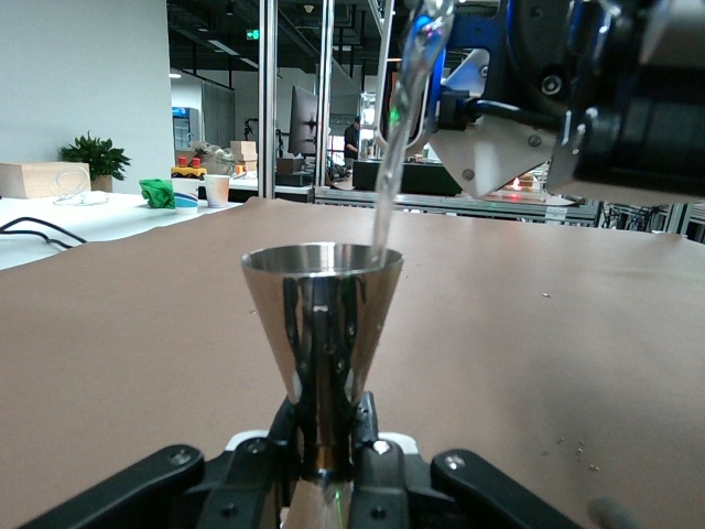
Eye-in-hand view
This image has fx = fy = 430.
point x=661, y=337-the metal cup at x=322, y=332 closer to camera: metal cup at x=322, y=332
point x=366, y=368 range from camera (m): 0.123
point x=437, y=451 distance from viewpoint (m): 0.251
